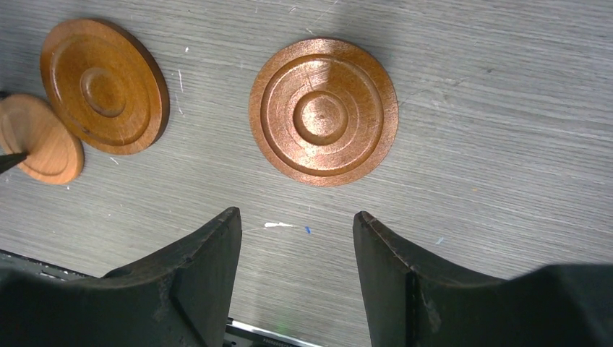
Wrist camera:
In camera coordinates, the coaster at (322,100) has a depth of 22.6 cm.
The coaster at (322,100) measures 10.7 cm across.
